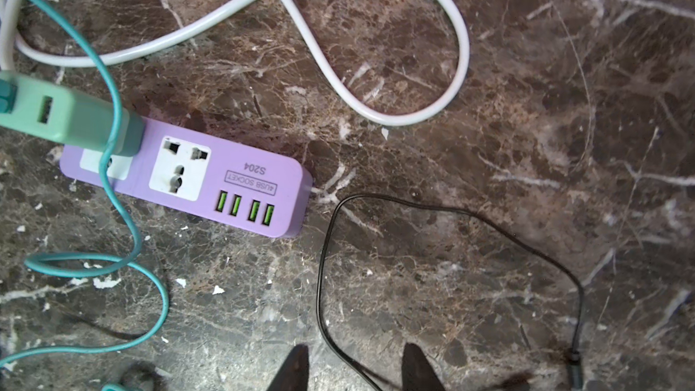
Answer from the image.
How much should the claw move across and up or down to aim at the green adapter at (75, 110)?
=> The move is 13.7 centimetres to the left and 6.8 centimetres up.
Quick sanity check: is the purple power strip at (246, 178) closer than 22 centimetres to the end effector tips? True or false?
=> true
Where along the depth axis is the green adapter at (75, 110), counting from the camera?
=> The camera is 13.0 centimetres from the green adapter at (75, 110).
